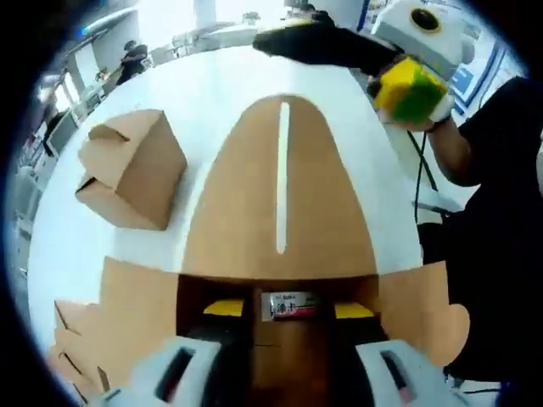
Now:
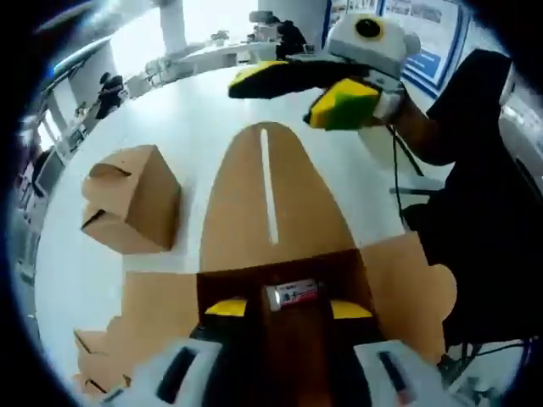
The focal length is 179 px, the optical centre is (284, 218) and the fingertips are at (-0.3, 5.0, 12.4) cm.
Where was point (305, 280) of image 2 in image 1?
[306, 292]
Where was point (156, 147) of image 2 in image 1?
[164, 113]
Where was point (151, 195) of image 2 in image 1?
[149, 166]
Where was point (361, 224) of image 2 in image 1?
[383, 241]
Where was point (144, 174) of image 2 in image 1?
[144, 141]
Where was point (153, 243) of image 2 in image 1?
[148, 221]
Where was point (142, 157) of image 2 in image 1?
[146, 122]
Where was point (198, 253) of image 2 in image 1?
[184, 248]
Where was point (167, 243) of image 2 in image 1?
[162, 224]
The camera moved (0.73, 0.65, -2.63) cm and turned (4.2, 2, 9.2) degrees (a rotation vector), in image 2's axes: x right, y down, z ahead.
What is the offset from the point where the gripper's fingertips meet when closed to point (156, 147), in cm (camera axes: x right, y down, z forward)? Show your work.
Match in image 1: (164, 113)
Lens distortion: too large to triangulate
Depth: about 14.9 cm
Right of the camera: about -14.2 cm
Down from the camera: about -7.9 cm
Offset = (right, down, depth) - fingertips = (-14.2, -7.9, 14.9) - (-0.3, 5.0, 12.4) = (-13.9, -12.9, 2.5) cm
Between the fingers? no
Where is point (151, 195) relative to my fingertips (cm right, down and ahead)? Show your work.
Match in image 1: (149, 166)
Lens distortion: too large to triangulate
Depth: about 14.4 cm
Right of the camera: about -13.6 cm
Down from the camera: about -2.3 cm
Offset = (right, down, depth) - fingertips = (-13.6, -2.3, 14.4) - (-0.3, 5.0, 12.4) = (-13.3, -7.3, 2.0) cm
Between the fingers? no
